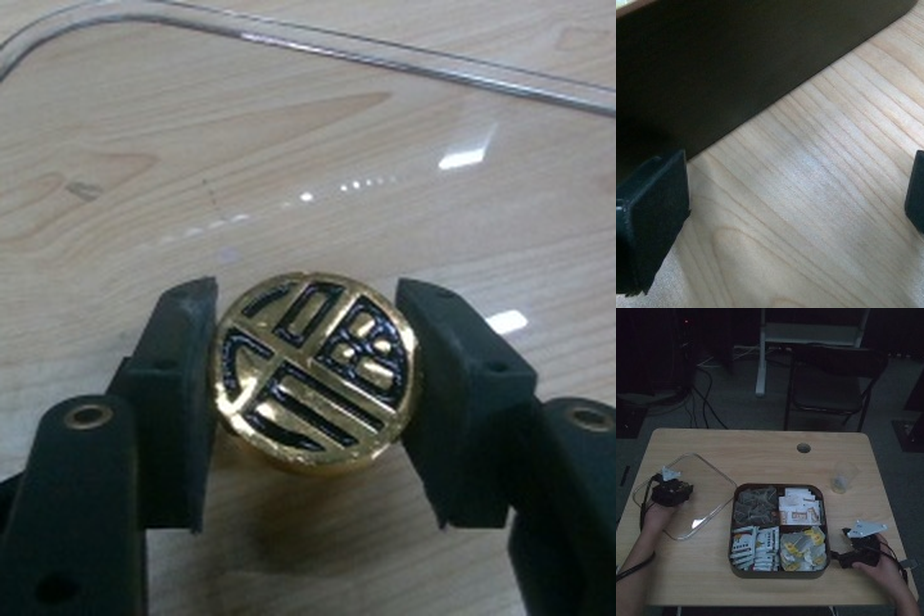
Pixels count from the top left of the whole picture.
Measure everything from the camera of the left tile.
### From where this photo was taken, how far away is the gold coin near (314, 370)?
About 0.086 metres.

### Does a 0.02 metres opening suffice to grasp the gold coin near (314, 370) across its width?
No.

